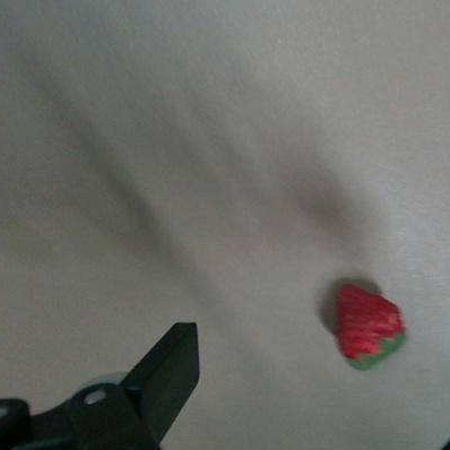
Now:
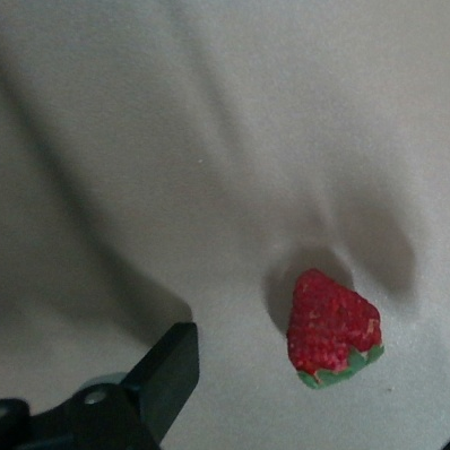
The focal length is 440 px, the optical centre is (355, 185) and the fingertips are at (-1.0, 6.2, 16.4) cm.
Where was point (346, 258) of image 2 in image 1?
[372, 273]
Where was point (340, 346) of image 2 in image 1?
[372, 336]
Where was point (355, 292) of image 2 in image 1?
[381, 296]
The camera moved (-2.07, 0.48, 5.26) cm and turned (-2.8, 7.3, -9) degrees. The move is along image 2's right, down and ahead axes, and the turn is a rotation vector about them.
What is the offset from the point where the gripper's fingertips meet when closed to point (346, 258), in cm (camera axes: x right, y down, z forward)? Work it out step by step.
Same point in image 1: (372, 273)
Lens distortion: small
With the camera's turn undone = (372, 273) rotated by (2.8, -7.3, 9) degrees = (304, 248)
Disparity in x = 304 - 346 = -42 px
Pixels from centre = 304 - 355 = -51 px
Depth = (focal length × move right - pixels from centre × move ahead) / disparity = (440 × (-2.07) - (-51) × 5.26) / (-42) = (-910.8 - (-268.26)) / (-42) = -642.54 / (-42) = 15.3 cm
Right of the camera = (x - centre x) × depth / focal length = (346 - 355) × 15.3 / 440 = -0.3 cm
Down from the camera = (y - centre y) × depth / focal length = (258 - 185) × 15.3 / 440 = 2.5 cm
From the fingertips = (right, down, depth) - fingertips = (-0.3, 2.5, 15.3) - (-1.0, 6.2, 16.4) = (0.7, -3.7, -1.1) cm
Between the fingers? no
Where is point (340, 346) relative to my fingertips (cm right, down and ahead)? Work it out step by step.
Same point in image 1: (372, 336)
Lens distortion: small
With the camera's turn undone = (372, 336) rotated by (2.8, -7.3, 9) degrees = (294, 310)
Disparity in x = 294 - 340 = -46 px
Pixels from centre = 294 - 355 = -61 px
Depth = (focal length × move right - pixels from centre × move ahead) / disparity = (440 × (-2.07) - (-61) × 5.26) / (-46) = (-910.8 - (-320.86)) / (-46) = -589.94 / (-46) = 12.8 cm
Right of the camera = (x - centre x) × depth / focal length = (340 - 355) × 12.8 / 440 = -0.4 cm
Down from the camera = (y - centre y) × depth / focal length = (346 - 185) × 12.8 / 440 = 4.7 cm
From the fingertips = (right, down, depth) - fingertips = (-0.4, 4.7, 12.8) - (-1.0, 6.2, 16.4) = (0.6, -1.5, -3.6) cm
Between the fingers? no
